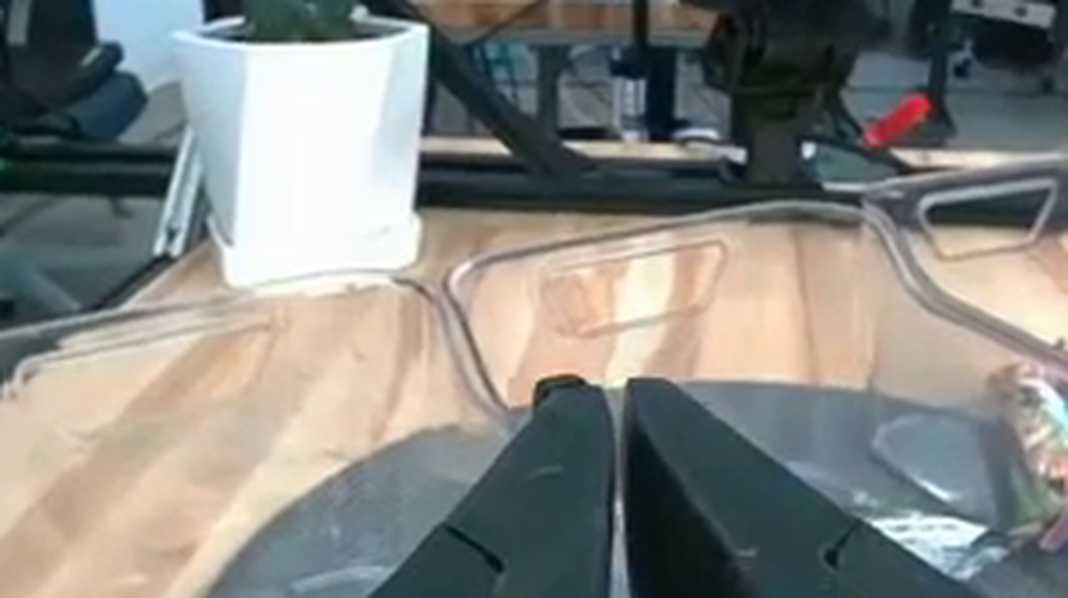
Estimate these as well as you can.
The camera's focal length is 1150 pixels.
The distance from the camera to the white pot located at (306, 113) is 0.613 m.
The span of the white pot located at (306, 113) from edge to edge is 0.125 m.
